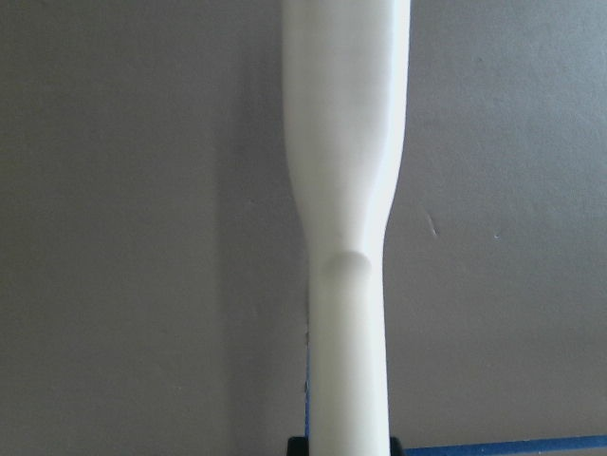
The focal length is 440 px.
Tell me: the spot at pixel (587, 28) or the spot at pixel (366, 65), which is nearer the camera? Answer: The spot at pixel (366, 65).
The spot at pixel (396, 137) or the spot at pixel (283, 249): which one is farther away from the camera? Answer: The spot at pixel (283, 249).
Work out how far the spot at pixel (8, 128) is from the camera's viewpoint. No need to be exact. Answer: 25 cm.
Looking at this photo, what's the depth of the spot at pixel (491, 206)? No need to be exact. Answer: 29 cm.
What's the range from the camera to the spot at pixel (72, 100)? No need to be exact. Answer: 25 cm.
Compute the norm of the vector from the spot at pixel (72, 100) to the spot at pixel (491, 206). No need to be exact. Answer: 27 cm.
